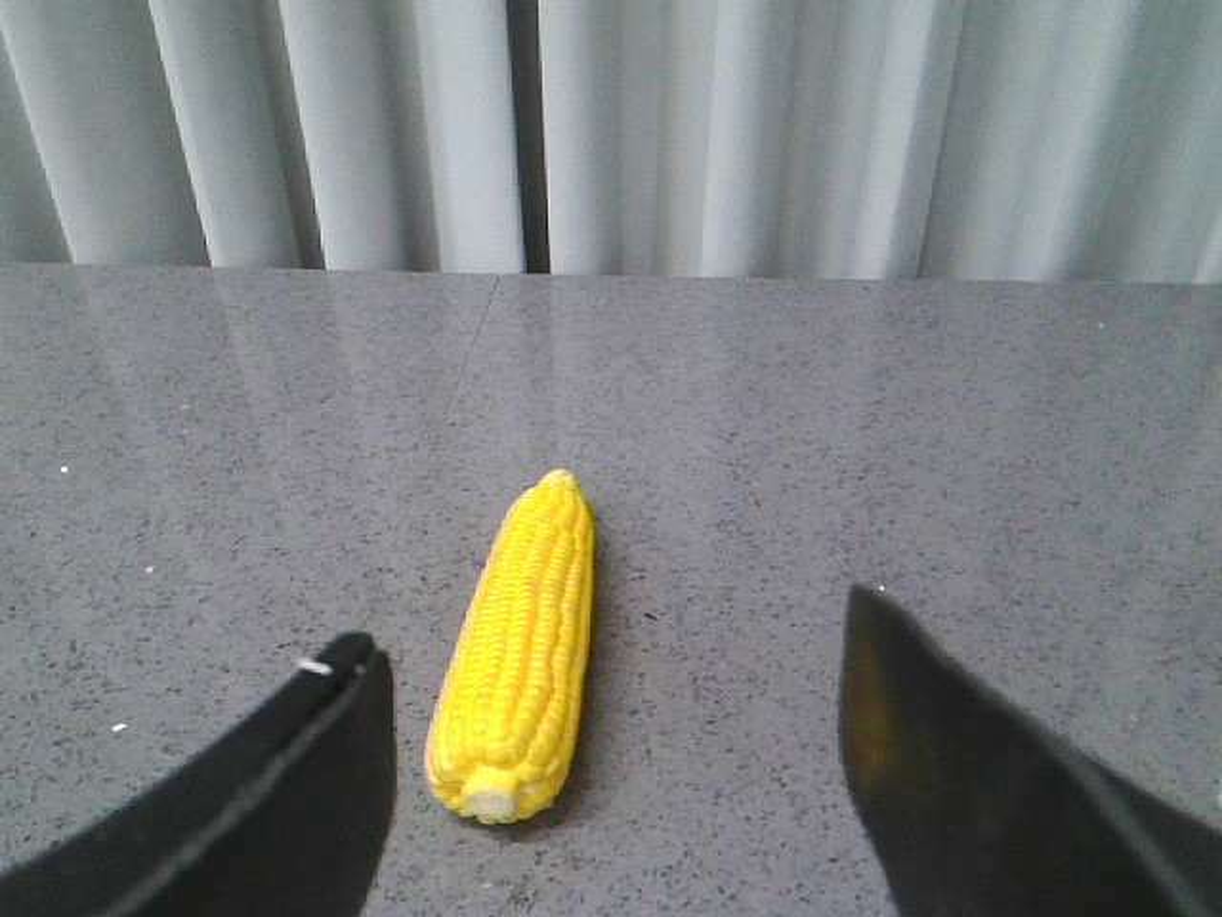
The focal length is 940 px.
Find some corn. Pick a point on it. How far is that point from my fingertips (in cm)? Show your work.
Where the fingertips would meet: pixel (629, 694), depth: about 11.7 cm
Corn: pixel (503, 734), depth: about 30.4 cm
Forward = object depth - fingertip depth = 30.4 - 11.7 = 18.7 cm
Right of the fingertips: about -3.6 cm
Down from the fingertips: about 6.4 cm
Distance = sqrt(forward^2 + right^2 + down^2) = sqrt(18.7^2 + (-3.6)^2 + 6.4^2) = 20.1 cm
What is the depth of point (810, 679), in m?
0.382
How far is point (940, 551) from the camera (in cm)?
44.6
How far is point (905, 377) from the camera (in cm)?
58.2
